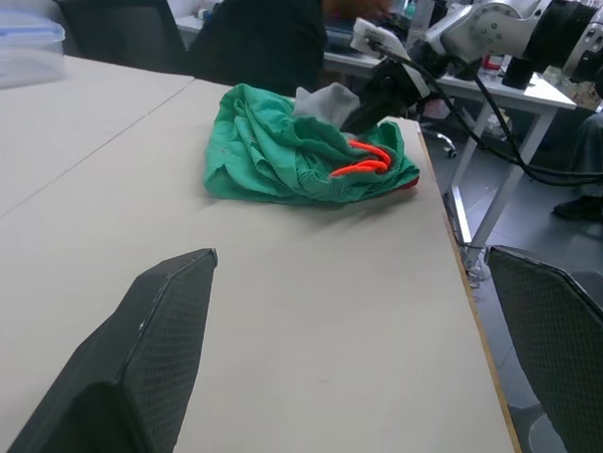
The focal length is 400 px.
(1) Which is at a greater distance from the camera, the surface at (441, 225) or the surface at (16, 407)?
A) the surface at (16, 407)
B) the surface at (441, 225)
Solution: B)
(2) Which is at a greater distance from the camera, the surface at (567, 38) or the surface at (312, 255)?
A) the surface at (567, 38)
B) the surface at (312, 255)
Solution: A)
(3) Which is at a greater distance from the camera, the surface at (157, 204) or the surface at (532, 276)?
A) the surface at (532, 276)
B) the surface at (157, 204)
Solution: B)
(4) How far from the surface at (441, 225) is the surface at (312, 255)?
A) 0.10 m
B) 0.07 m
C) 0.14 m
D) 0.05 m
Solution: C)
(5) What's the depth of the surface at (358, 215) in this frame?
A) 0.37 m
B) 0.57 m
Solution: A)
